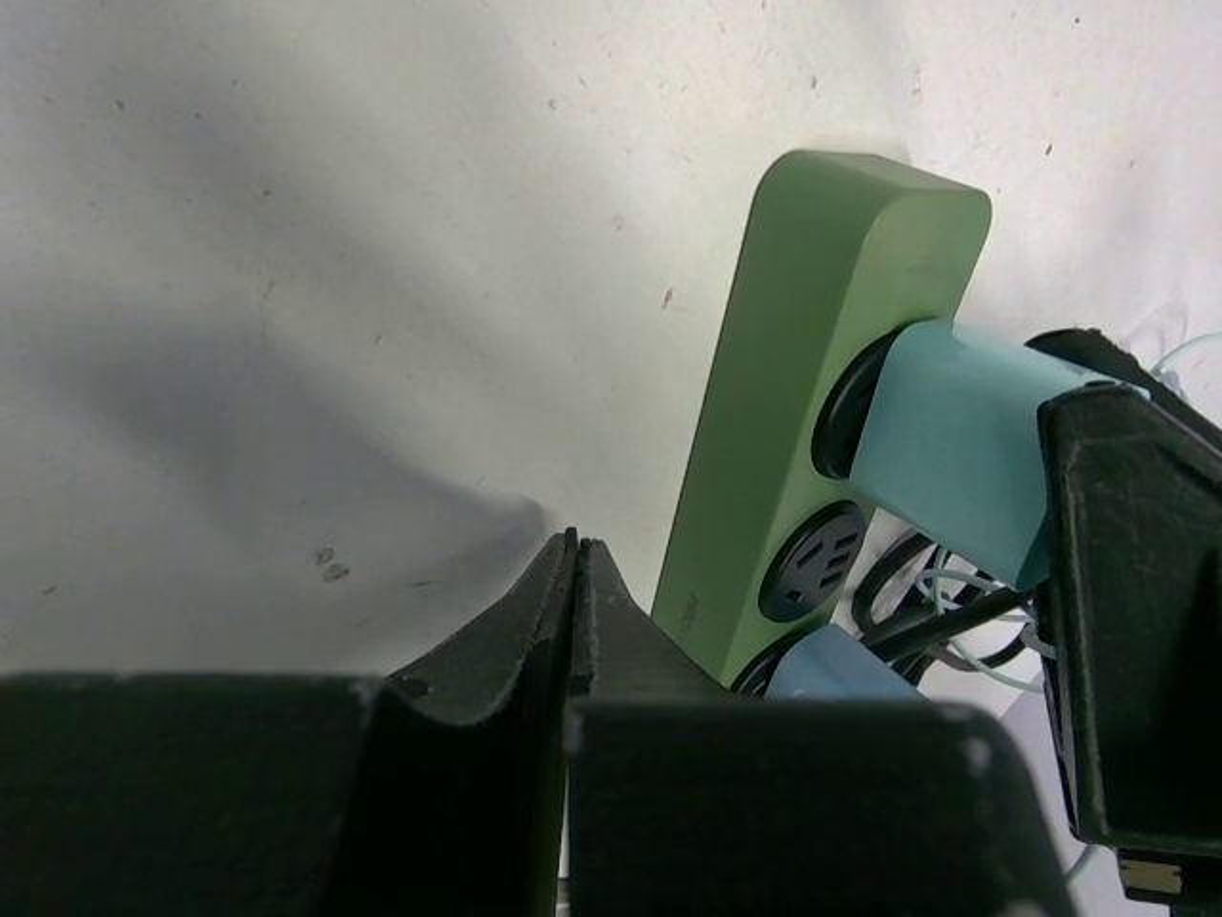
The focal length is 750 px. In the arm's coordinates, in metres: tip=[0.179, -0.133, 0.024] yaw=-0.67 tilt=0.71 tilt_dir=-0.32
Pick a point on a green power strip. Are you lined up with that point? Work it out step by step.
Green power strip: at (863, 247)
Spot straight below the gripper: (529, 505)
Gap right in the picture ≈ 0.062 m
Gap up in the picture ≈ 0.050 m
Picture right, in the arm's axes = (cos(yaw), sin(yaw)) = (cos(-0.67), sin(-0.67)) = (0.784, -0.621)
Picture up, in the arm's axes = (-sin(yaw), cos(yaw)) = (0.621, 0.784)
Move = gap right × picture right + gap up × picture up = 0.062 × (0.784, -0.621) + 0.050 × (0.621, 0.784) = (0.080, 0.001) m
Goal = tip + move = (0.179, -0.133) + (0.080, 0.001) = (0.259, -0.132) m
Distance to move = √(0.080² + 0.001²) = 0.080 m
Lined up (within 0.02 m)? 0.080 ≥ 0.02, so no
